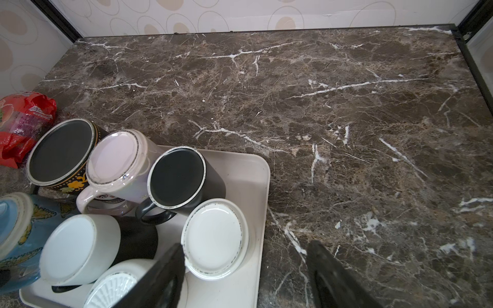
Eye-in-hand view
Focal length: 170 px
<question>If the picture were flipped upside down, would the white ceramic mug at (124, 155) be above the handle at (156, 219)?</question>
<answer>no</answer>
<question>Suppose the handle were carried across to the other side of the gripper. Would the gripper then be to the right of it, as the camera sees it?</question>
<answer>no</answer>
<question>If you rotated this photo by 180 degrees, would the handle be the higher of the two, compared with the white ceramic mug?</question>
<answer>yes</answer>
